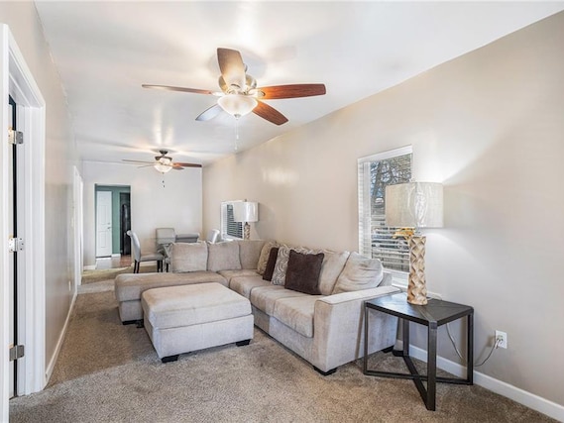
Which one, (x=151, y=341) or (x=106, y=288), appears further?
(x=106, y=288)

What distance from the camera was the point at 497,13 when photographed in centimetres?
205

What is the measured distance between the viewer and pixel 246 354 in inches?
114

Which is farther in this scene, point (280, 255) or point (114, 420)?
point (280, 255)

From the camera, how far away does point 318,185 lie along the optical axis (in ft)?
13.7

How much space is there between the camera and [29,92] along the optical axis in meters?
1.93

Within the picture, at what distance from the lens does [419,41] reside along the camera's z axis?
7.69 ft

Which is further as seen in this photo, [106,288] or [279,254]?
[106,288]

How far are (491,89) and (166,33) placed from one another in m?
2.41

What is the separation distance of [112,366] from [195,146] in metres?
4.06

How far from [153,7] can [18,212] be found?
1.60 m

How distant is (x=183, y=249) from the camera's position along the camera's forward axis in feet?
14.3

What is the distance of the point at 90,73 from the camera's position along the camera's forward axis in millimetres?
2859

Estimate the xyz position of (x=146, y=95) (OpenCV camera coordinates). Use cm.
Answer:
(-146, -124, 337)

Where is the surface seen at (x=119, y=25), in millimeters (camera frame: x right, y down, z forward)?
(-1099, -1259, 2120)

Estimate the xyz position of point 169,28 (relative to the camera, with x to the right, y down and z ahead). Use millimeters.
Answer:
(-775, -1256, 2156)

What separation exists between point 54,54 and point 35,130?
780 mm

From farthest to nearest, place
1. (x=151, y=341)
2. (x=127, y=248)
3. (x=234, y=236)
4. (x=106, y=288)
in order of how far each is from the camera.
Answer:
1. (x=127, y=248)
2. (x=234, y=236)
3. (x=106, y=288)
4. (x=151, y=341)

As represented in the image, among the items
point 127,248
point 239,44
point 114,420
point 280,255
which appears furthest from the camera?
point 127,248

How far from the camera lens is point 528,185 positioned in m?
2.19

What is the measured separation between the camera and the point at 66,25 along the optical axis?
2130mm

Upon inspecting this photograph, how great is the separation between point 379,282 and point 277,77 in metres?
2.15

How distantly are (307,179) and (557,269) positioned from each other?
2.83 meters
